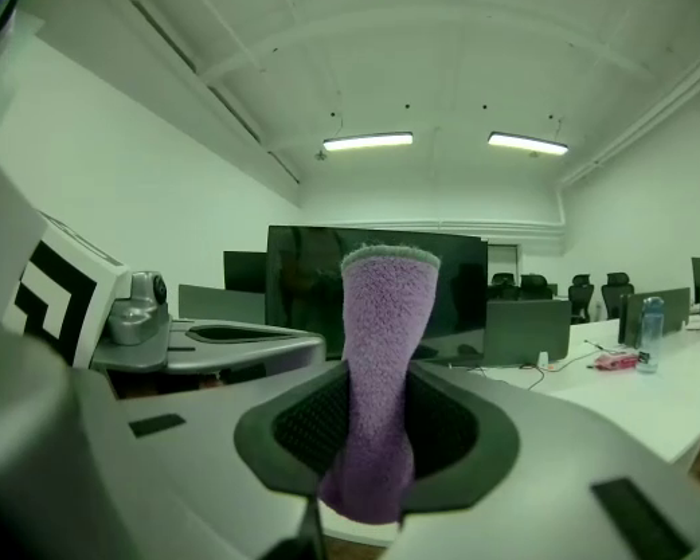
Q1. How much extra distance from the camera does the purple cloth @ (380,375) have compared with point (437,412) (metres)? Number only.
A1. 0.02

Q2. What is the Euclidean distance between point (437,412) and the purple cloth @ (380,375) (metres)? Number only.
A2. 0.03

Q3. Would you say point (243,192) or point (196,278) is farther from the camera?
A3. point (243,192)

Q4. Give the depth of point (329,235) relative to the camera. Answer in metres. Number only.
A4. 0.50

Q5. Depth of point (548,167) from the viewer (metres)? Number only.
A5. 2.29

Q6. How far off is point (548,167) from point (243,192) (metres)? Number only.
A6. 5.25

